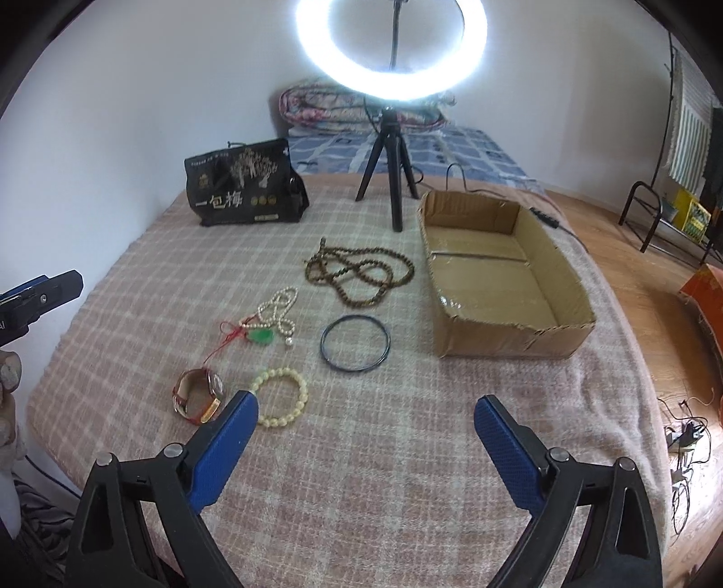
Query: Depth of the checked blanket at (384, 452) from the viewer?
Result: 20.5 centimetres
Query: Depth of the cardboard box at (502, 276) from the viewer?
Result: 33.4 centimetres
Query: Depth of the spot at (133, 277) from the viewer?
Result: 38.2 centimetres
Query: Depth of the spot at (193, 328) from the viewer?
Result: 30.1 centimetres
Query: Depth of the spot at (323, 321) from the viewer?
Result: 30.0 centimetres
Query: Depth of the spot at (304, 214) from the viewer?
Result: 47.6 centimetres
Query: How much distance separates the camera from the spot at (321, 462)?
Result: 20.2 centimetres
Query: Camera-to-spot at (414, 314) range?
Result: 30.3 centimetres
